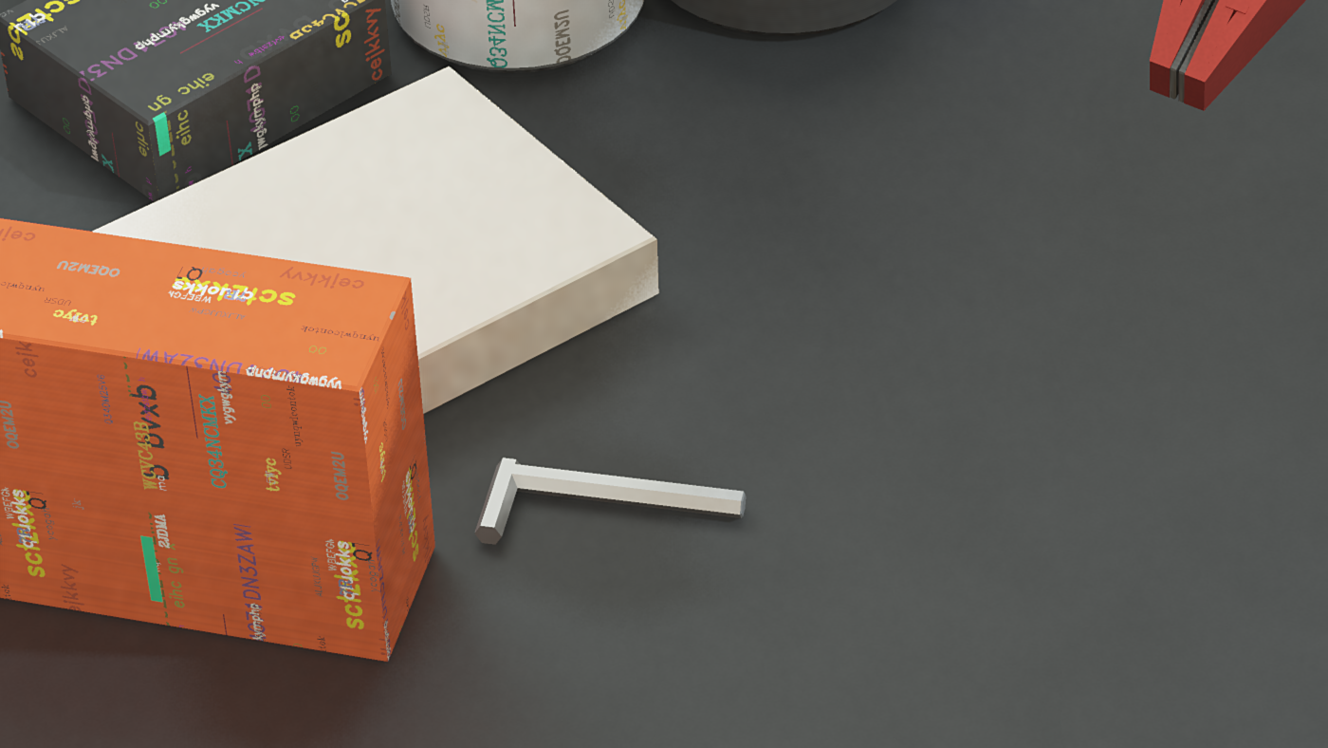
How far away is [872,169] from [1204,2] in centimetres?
29.3

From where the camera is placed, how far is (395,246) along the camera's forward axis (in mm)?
937

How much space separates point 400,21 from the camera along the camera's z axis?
3.389ft

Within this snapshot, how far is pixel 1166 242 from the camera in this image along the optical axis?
963 mm

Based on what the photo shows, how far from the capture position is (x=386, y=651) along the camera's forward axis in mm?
851

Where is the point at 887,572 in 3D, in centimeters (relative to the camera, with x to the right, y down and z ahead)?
(5.4, 4.8, 87.3)

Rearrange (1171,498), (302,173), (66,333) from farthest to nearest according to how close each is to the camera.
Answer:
(302,173), (1171,498), (66,333)

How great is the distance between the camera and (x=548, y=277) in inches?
36.47

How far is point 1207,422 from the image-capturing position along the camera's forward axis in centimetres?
91.0

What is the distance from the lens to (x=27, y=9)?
1.002m

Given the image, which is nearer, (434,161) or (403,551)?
(403,551)

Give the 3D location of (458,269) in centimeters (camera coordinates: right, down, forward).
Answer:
(-5.3, -2.7, 93.0)

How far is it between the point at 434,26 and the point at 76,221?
117mm

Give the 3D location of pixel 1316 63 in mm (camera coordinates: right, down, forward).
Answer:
(185, -88, 1020)

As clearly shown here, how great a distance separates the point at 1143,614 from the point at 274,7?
308 millimetres

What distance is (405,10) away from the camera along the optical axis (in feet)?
3.366

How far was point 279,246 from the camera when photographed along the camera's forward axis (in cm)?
93.8

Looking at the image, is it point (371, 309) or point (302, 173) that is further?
point (302, 173)

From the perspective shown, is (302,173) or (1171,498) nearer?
(1171,498)

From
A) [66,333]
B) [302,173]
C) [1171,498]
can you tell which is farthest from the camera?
[302,173]

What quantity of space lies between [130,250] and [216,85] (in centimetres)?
15.2

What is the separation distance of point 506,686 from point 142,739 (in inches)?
3.37

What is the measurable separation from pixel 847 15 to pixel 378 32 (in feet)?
0.440
